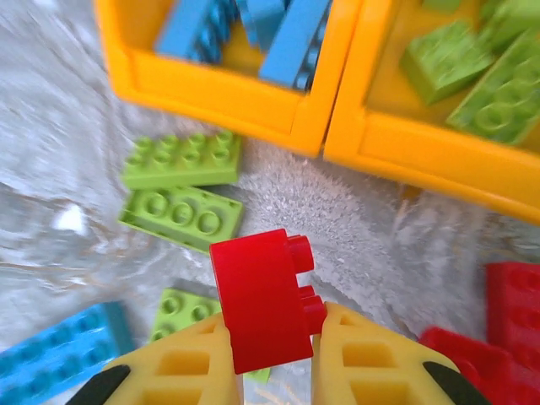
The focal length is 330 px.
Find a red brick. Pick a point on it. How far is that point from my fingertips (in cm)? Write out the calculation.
Where the fingertips would meet: at (274, 327), depth ~ 9.3 cm
Red brick: at (256, 294), depth ~ 8.2 cm
Forward = object depth - fingertip depth = 8.2 - 9.3 = -1.1 cm
Right of the fingertips ~ -0.5 cm
Down from the fingertips ~ -1.3 cm
Total distance = sqrt(forward**2 + right**2 + down**2) = sqrt((-1.1)**2 + (-0.5)**2 + (-1.3)**2) = 1.8 cm
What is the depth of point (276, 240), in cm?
8.4
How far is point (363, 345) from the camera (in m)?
0.071
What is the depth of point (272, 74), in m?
0.165
